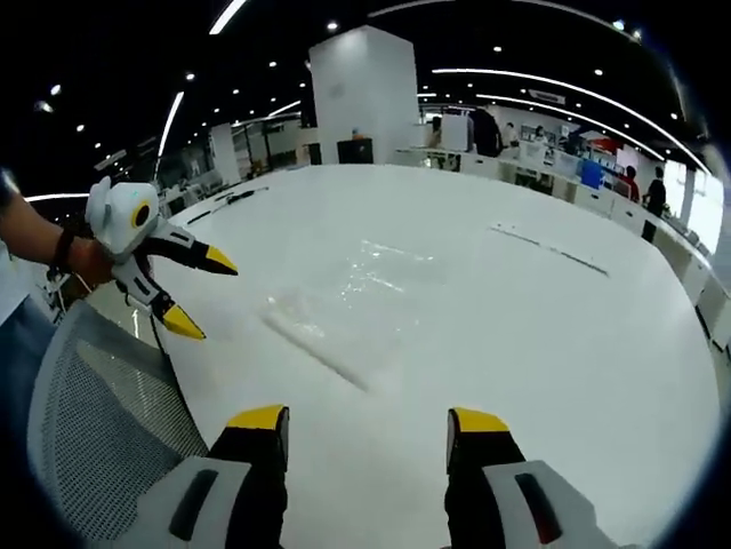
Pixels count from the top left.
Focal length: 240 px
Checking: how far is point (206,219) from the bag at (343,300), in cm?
About 81 cm, straight-line.
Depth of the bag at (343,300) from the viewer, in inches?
12 in.
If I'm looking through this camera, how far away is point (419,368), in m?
It's about 0.21 m away.
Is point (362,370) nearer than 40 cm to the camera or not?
Yes.
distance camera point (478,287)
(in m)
0.30 m or so.
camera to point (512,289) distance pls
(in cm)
The depth is 29 cm.
